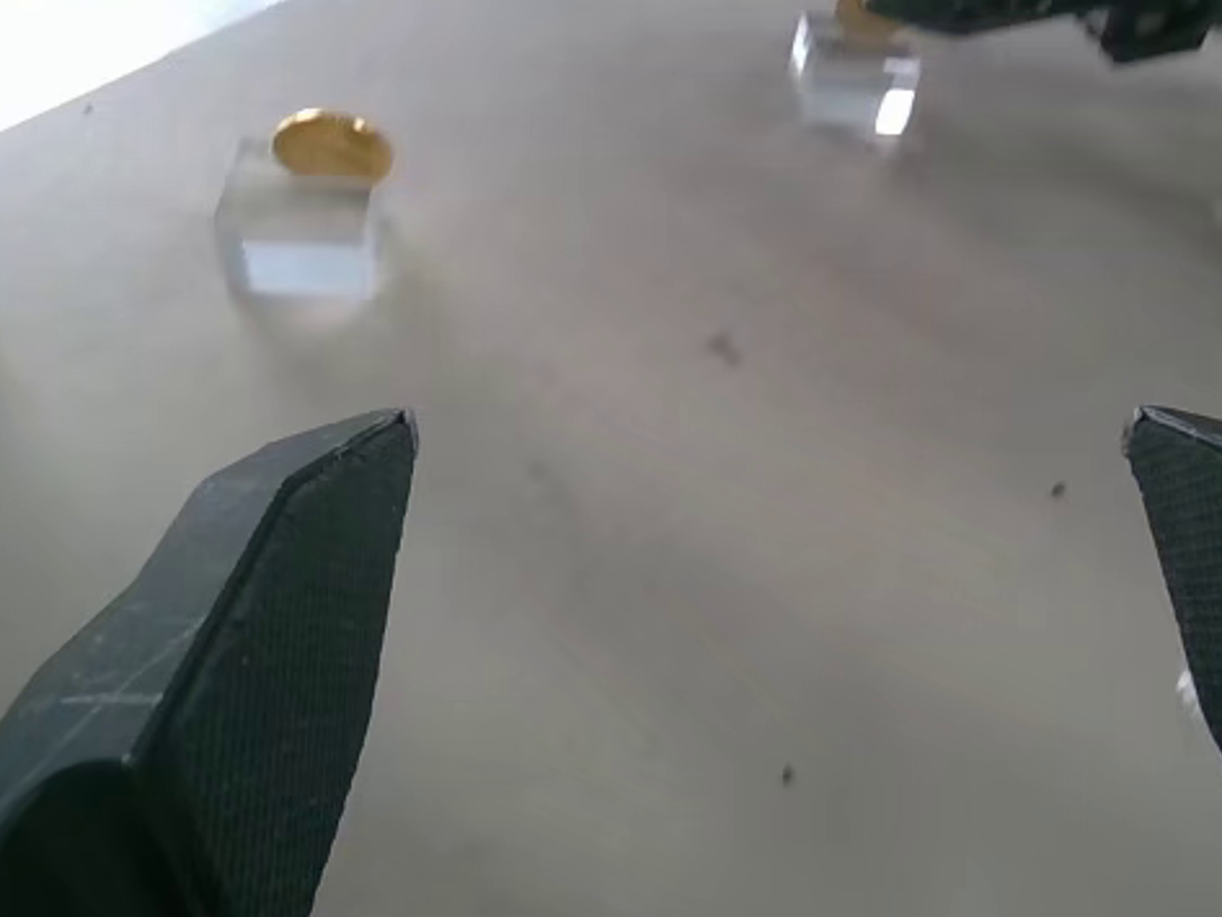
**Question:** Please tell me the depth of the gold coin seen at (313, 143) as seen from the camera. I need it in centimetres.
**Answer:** 22.1 cm

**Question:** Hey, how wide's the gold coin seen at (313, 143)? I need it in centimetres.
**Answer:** 1.4 cm

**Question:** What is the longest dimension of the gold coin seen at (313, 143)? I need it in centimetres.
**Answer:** 2.5 cm

